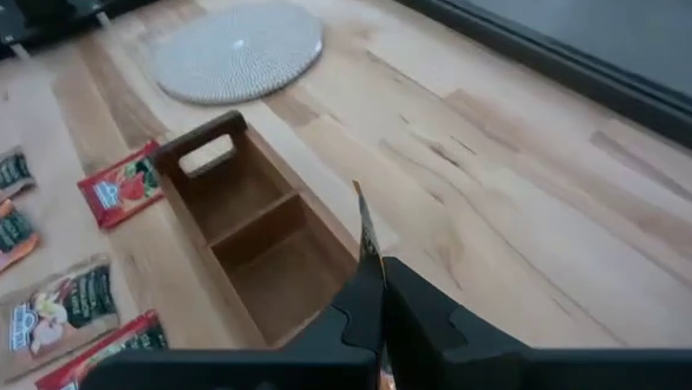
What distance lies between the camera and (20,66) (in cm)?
47.6

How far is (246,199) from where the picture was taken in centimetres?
29.8

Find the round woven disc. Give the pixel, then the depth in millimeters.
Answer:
[239,49], 436 millimeters

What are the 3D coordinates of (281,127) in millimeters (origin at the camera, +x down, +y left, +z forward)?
(-63, 60, 359)

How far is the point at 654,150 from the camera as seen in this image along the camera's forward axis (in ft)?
0.99

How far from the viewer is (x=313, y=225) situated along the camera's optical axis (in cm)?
25.7

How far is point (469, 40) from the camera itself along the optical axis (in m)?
0.42

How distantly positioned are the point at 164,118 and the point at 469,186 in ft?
0.98

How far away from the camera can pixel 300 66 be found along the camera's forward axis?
1.320 feet

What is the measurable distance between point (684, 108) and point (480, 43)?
0.19 metres

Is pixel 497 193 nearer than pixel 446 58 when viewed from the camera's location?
Yes

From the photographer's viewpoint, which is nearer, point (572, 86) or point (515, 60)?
point (572, 86)

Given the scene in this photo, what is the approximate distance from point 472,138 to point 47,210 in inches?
14.39

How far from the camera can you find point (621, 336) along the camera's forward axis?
0.22 m

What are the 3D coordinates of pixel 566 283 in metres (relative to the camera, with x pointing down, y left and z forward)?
(0.056, -0.141, 0.243)

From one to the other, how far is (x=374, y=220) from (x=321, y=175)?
6.3cm

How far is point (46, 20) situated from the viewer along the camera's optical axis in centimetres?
49.0

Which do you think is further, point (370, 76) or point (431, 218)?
point (370, 76)
